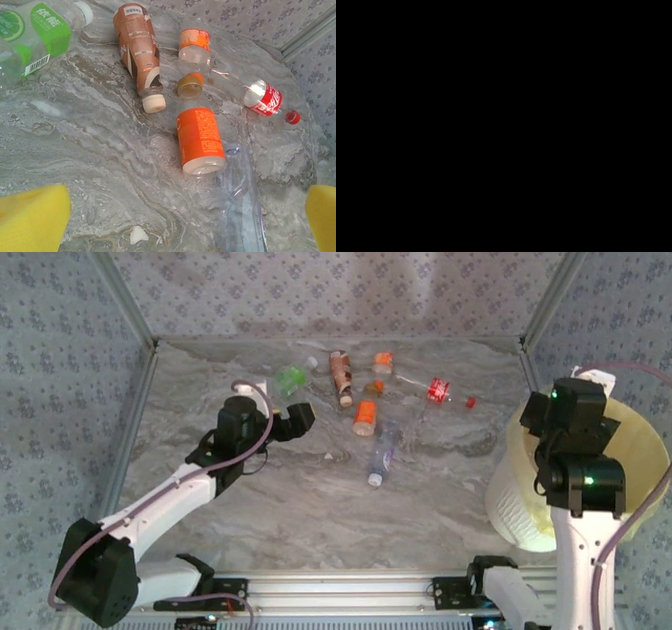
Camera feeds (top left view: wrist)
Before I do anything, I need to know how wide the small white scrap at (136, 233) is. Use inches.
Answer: Approximately 0.7 in.
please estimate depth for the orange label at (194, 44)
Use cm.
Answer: It's roughly 43.1 cm from the lens.
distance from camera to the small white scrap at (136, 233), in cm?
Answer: 26.7 cm from the camera.
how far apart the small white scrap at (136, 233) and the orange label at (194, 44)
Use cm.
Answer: I'd say 30.9 cm.
